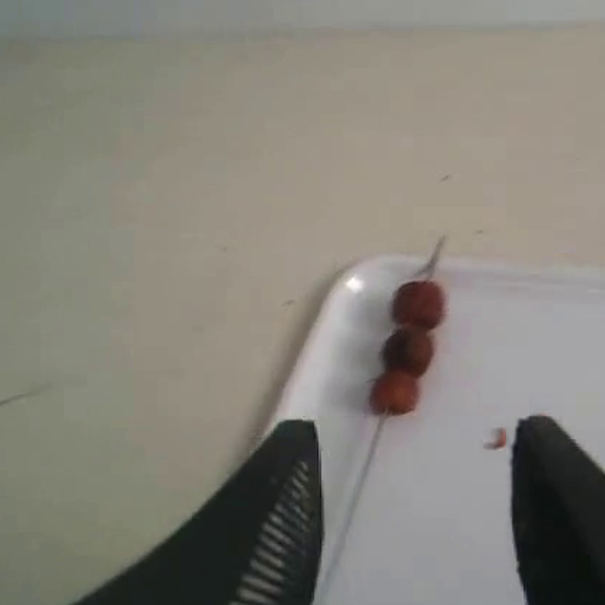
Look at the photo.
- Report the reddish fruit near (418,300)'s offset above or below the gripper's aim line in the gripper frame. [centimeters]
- Move the gripper 6.6 centimeters down.
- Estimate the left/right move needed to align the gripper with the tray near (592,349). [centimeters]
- Estimate: 8.9 centimeters to the right.
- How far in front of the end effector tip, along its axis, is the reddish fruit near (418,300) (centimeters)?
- The reddish fruit near (418,300) is 23.2 centimeters ahead.
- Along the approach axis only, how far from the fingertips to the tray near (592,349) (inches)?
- Roughly 8.2 inches.
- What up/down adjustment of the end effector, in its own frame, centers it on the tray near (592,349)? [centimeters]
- Go 8.3 centimeters down.
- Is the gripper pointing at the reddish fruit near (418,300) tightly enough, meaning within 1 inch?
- Nope
